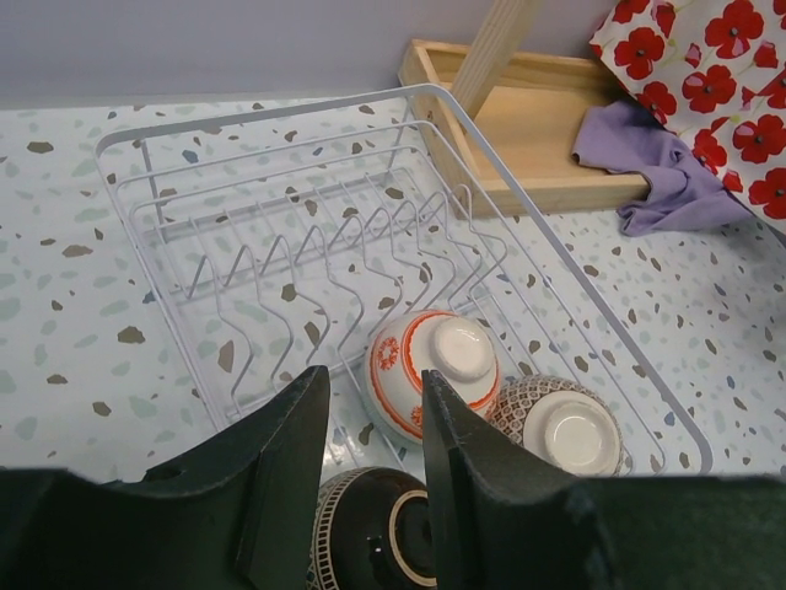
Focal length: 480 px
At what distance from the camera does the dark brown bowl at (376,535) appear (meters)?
approximately 0.273 m

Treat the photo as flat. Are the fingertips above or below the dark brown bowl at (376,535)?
above

